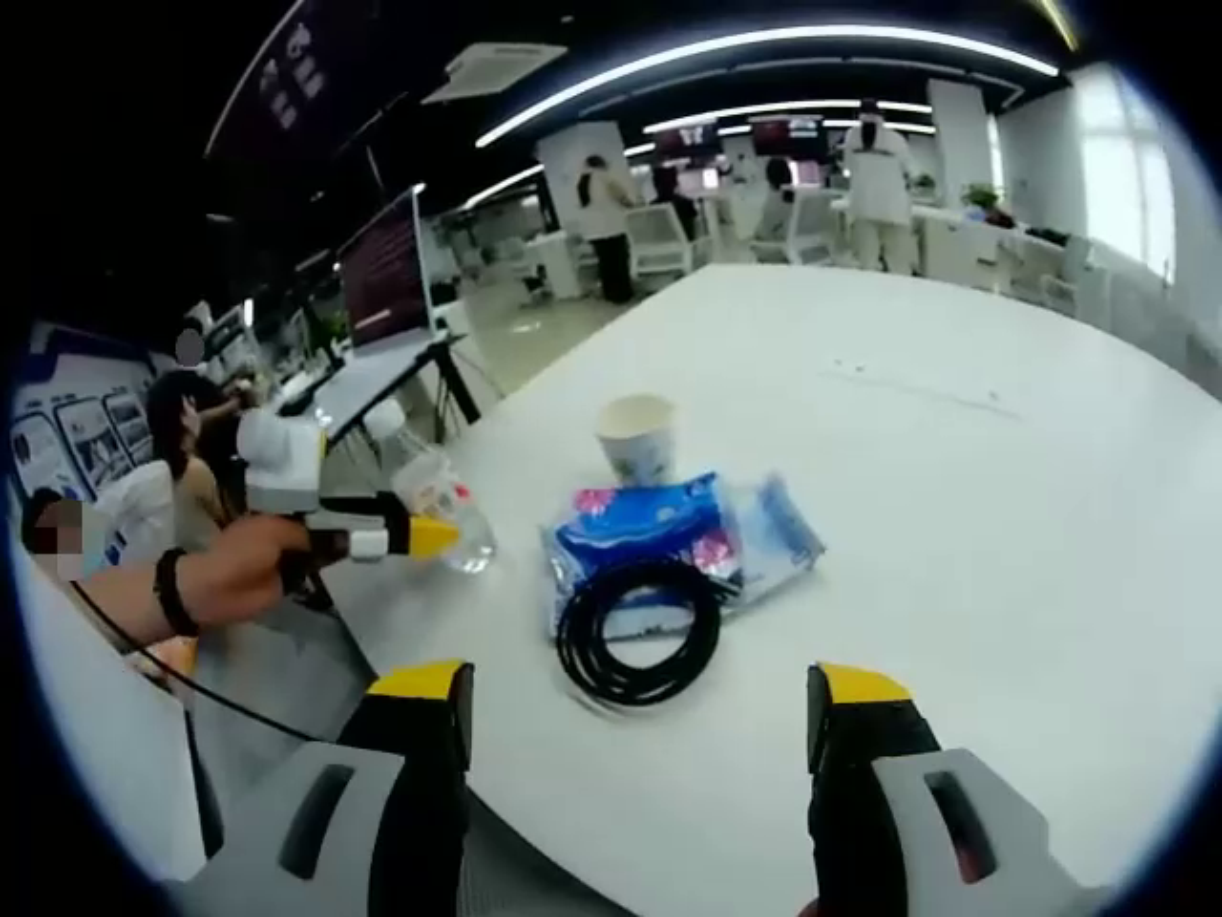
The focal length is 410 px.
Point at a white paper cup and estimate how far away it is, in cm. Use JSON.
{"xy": [636, 438], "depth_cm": 32.5}
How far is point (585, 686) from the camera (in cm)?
23.6
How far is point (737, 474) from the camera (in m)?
0.381
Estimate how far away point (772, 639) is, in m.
0.249
